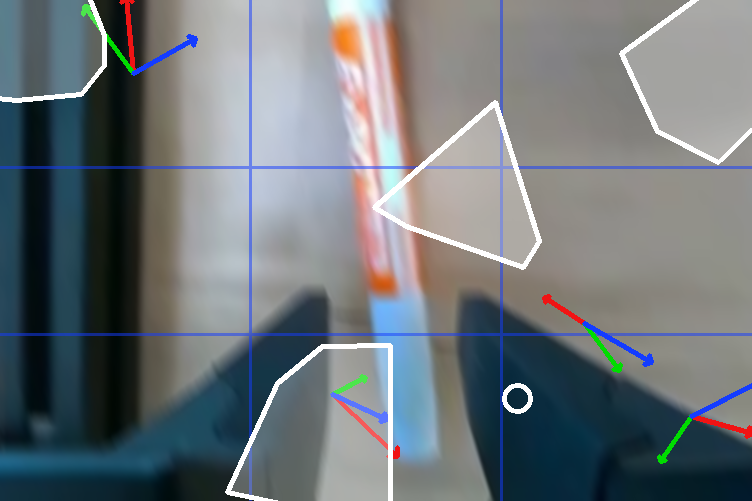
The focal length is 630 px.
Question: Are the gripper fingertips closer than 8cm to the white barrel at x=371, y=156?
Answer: Yes.

